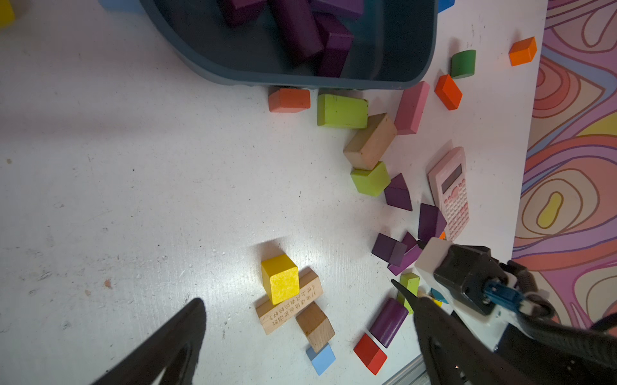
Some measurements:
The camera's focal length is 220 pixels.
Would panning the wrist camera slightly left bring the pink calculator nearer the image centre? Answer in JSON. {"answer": "no"}
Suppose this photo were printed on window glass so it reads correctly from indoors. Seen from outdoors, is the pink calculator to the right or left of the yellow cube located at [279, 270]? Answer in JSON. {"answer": "left"}
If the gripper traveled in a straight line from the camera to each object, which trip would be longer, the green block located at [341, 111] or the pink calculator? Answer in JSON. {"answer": "the pink calculator"}
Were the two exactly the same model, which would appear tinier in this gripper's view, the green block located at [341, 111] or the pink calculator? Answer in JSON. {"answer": "the pink calculator"}
